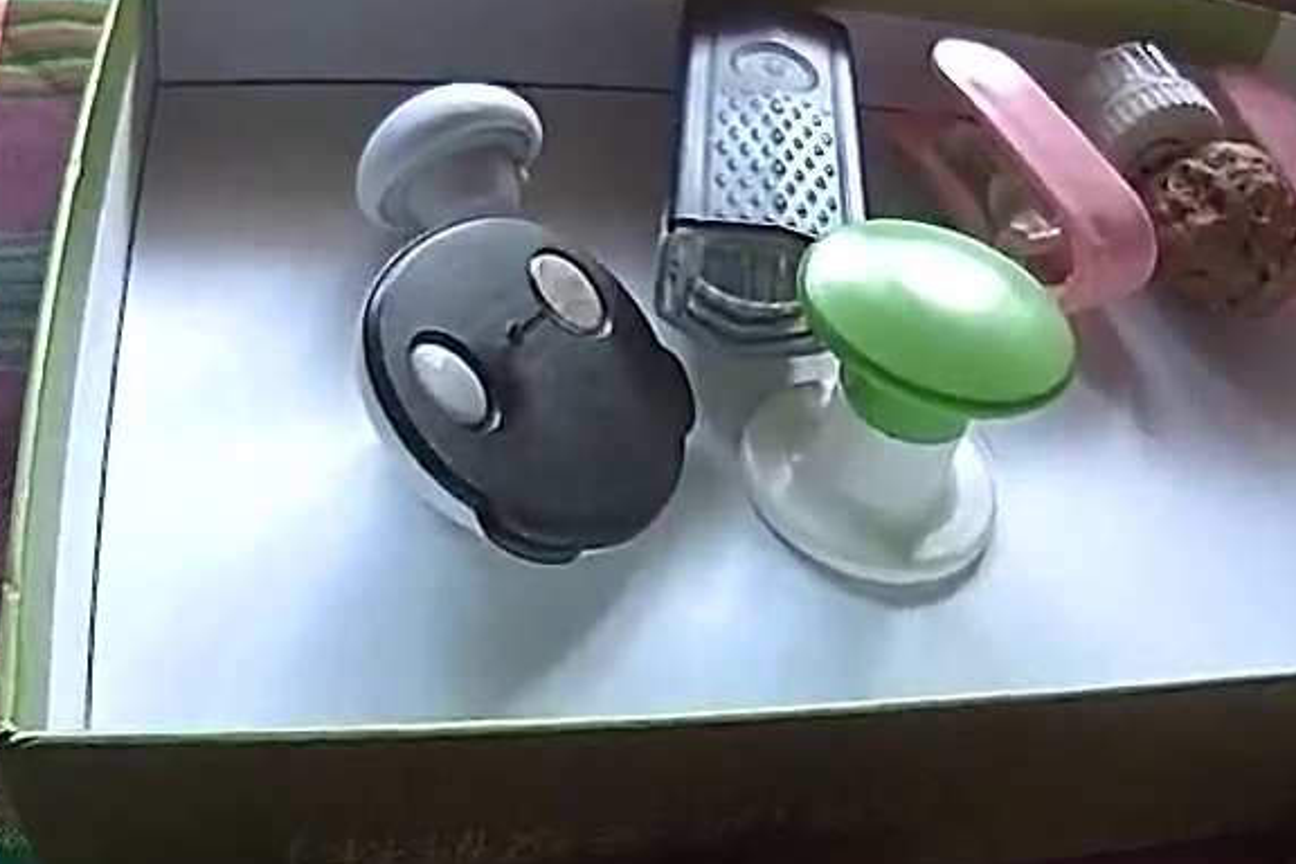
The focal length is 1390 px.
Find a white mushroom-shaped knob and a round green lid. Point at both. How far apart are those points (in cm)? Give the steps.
White mushroom-shaped knob: pixel (455, 149), depth: about 16.8 cm
Round green lid: pixel (930, 320), depth: about 14.8 cm
Difference across the image: about 6.2 cm
Depth difference = 16.8 - 14.8 = 2.0 cm
Straight-line distance = sqrt(difference across the image^2 + depth difference^2) = sqrt(6.2^2 + 2.0^2) = 6.5 cm
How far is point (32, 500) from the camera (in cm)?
10.6
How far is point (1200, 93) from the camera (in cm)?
21.3
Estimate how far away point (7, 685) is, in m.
0.093
